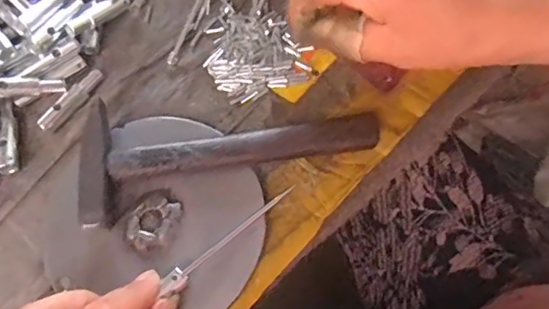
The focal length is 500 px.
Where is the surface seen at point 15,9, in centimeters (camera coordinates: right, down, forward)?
(-16.8, -9.3, 32.6)

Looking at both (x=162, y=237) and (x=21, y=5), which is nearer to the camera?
(x=162, y=237)

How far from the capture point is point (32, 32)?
31.9cm

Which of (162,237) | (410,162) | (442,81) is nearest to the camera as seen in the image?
(162,237)

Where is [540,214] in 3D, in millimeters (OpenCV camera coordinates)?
(244, 54, 462)

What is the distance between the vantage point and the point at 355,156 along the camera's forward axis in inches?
12.13

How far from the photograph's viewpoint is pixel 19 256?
0.29m

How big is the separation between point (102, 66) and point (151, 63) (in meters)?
0.03

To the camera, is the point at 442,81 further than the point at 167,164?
Yes

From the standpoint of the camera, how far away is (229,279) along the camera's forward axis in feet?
0.94

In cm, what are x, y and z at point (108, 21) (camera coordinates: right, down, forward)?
(-11.4, -9.1, 34.7)

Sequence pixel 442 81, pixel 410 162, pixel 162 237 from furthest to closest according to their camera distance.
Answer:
pixel 410 162 > pixel 442 81 > pixel 162 237

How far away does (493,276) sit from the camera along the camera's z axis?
0.43 meters

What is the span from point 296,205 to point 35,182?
16.0cm

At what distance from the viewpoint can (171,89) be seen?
1.079ft

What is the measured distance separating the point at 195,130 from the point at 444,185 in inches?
9.57

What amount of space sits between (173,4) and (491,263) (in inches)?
13.15

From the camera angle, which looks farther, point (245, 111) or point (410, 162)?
point (410, 162)

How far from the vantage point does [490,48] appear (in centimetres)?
26.8

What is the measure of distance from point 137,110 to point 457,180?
286 mm

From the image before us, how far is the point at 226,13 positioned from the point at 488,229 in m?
0.29

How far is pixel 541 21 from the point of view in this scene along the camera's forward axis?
0.836ft

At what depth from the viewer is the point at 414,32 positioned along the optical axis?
273 millimetres
